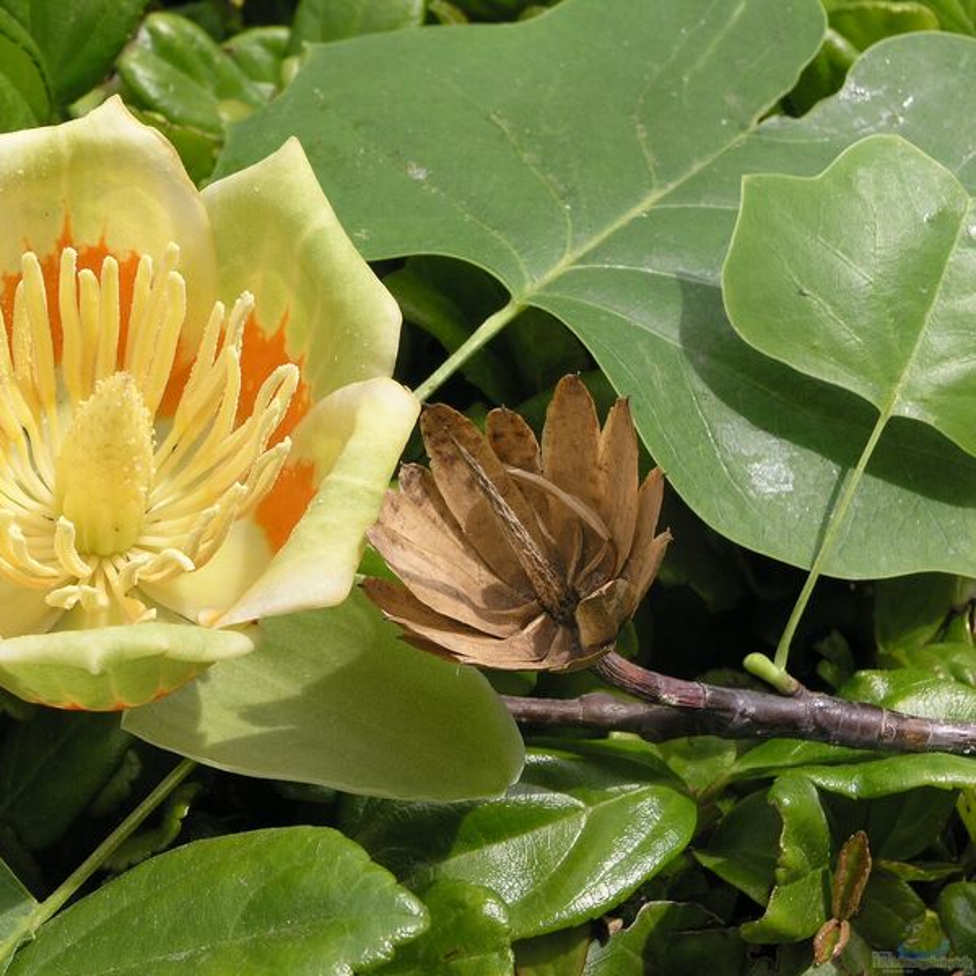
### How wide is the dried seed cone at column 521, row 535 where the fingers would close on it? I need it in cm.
2.7 cm

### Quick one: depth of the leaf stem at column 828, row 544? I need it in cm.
24.2 cm

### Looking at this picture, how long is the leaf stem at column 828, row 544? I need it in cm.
2.9 cm

